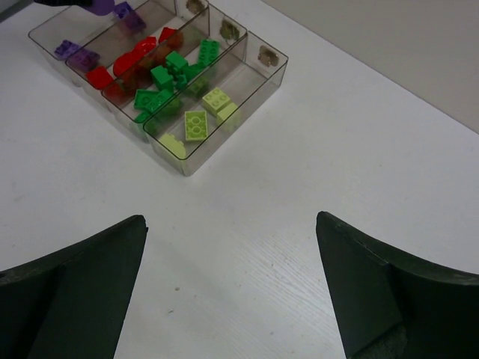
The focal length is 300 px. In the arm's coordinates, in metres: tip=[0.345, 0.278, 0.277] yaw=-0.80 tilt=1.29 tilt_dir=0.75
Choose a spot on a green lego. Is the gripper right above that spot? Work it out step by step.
Green lego: pixel (195, 119)
Spot straight below the gripper: (222, 276)
Offset right in the image ≈ -0.044 m
Offset up in the image ≈ 0.220 m
Image right, in the arm's axes = (cos(yaw), sin(yaw)) = (cos(-0.80), sin(-0.80)) = (0.697, -0.717)
Image up, in the arm's axes = (-sin(yaw), cos(yaw)) = (0.717, 0.697)
Move = offset right × image right + offset up × image up = -0.044 × (0.697, -0.717) + 0.220 × (0.717, 0.697) = (0.127, 0.185) m
Goal = tip + move = (0.345, 0.278) + (0.127, 0.185) = (0.472, 0.463) m
Length of the move = √(0.127² + 0.185²) = 0.224 m
Lined up (within 0.02 m)? 0.224 ≥ 0.02, so no
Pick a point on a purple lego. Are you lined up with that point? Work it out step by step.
Purple lego: pixel (85, 59)
Spot straight below the gripper: (222, 276)
Offset right in the image ≈ -0.215 m
Offset up in the image ≈ 0.309 m
Image right, in the arm's axes = (cos(yaw), sin(yaw)) = (cos(-0.80), sin(-0.80)) = (0.697, -0.717)
Image up, in the arm's axes = (-sin(yaw), cos(yaw)) = (0.717, 0.697)
Move = offset right × image right + offset up × image up = -0.215 × (0.697, -0.717) + 0.309 × (0.717, 0.697) = (0.072, 0.370) m
Goal = tip + move = (0.345, 0.278) + (0.072, 0.370) = (0.417, 0.648) m
Length of the move = √(0.072² + 0.370²) = 0.377 m
Lined up (within 0.02 m)? 0.377 ≥ 0.02, so no
